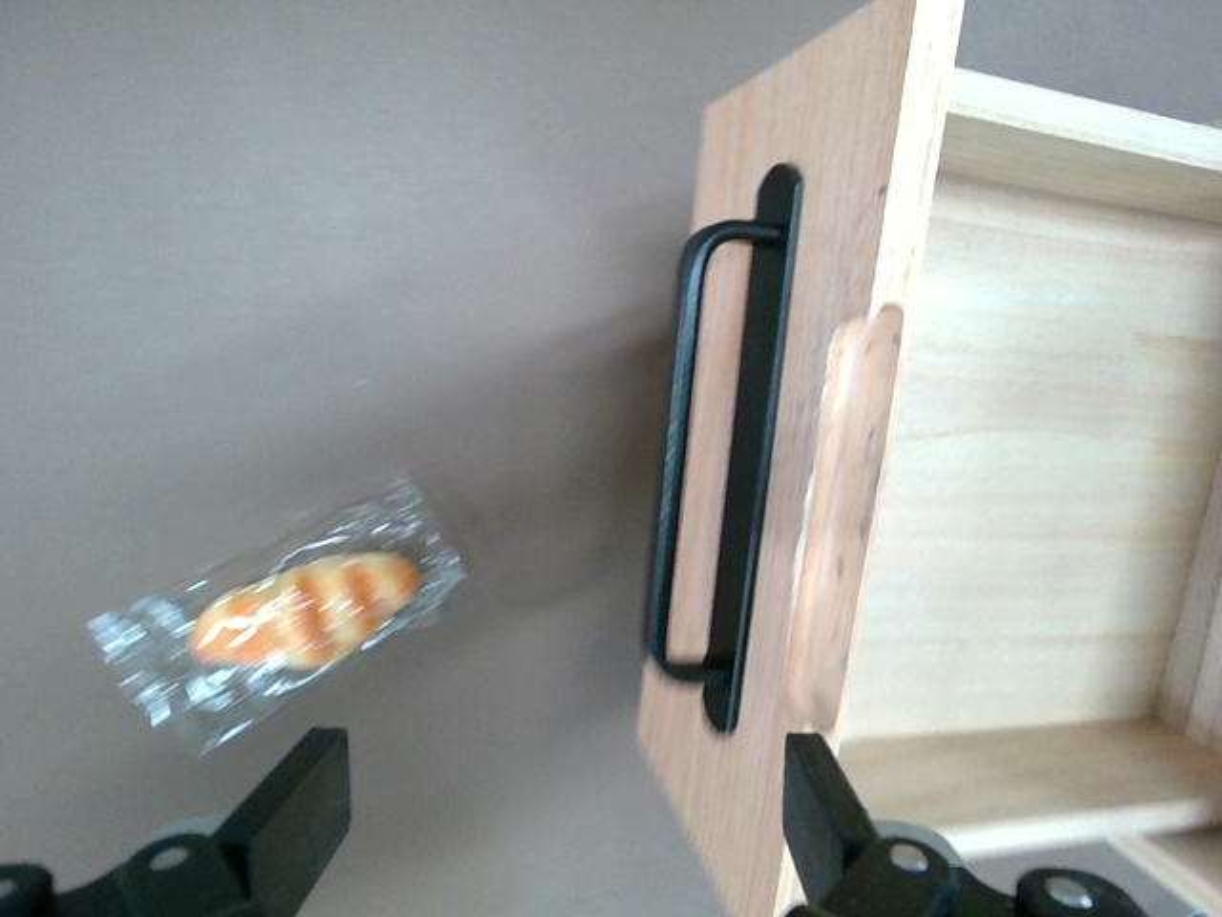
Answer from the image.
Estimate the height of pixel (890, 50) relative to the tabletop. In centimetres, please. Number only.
29.6
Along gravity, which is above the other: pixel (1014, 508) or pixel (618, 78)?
pixel (1014, 508)
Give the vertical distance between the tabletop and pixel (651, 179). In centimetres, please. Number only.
0.0
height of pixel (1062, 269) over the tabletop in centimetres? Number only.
19.2
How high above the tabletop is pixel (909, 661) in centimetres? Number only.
18.8
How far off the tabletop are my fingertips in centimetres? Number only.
32.6
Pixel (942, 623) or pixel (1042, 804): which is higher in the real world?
pixel (1042, 804)
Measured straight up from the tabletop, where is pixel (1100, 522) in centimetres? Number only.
19.1
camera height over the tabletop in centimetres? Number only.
47.2
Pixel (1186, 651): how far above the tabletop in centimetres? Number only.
20.1
